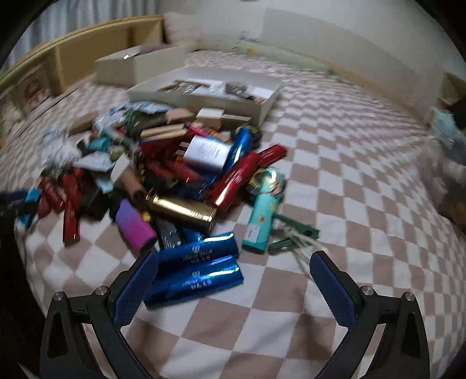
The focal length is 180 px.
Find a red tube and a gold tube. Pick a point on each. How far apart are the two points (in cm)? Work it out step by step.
Red tube: pixel (224, 192), depth ≈ 16.8 cm
Gold tube: pixel (199, 213), depth ≈ 15.5 cm
Gap in the image plane ≈ 2.8 cm
Depth gap = 16.8 - 15.5 = 1.3 cm
Total distance = sqrt(gap in the image plane^2 + depth gap^2) = sqrt(2.8^2 + 1.3^2) = 3.1 cm
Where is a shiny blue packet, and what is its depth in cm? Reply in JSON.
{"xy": [203, 279], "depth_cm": 12.5}
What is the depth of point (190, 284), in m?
0.12
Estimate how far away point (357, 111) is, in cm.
46.0
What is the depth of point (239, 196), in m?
0.19
